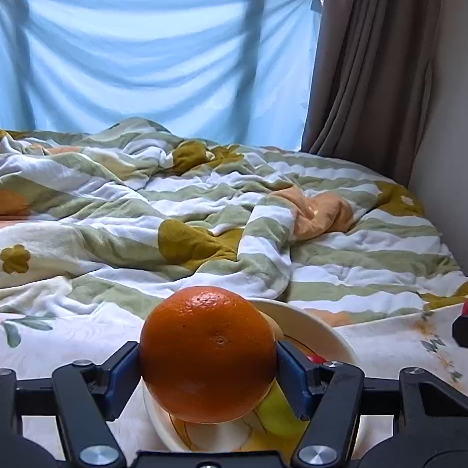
Tell me the width of the mandarin in the real world.
A) 49 millimetres
B) 123 millimetres
C) 78 millimetres
D) 194 millimetres
Answer: A) 49 millimetres
Measure the straight-line distance from the striped quilt seen at (38, 225) to the blue cloth seen at (217, 64).
A) 975 millimetres
B) 1749 millimetres
Answer: A) 975 millimetres
